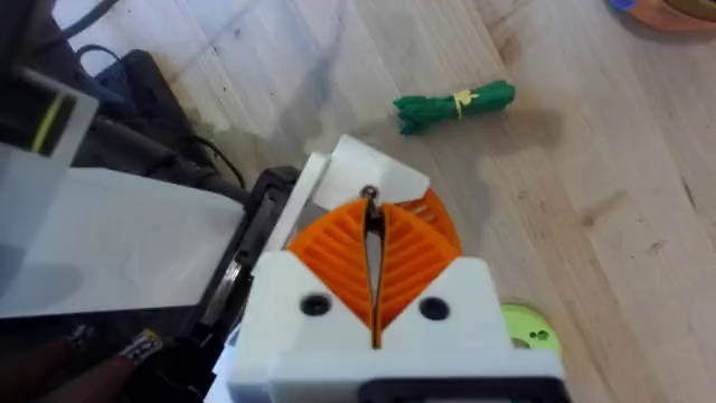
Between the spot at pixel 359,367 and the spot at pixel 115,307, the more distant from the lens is the spot at pixel 115,307.
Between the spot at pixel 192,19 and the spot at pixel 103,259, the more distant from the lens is the spot at pixel 192,19.
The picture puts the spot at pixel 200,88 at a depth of 404 mm.
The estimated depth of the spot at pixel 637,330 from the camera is 383 mm.
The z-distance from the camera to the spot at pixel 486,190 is 381 mm.
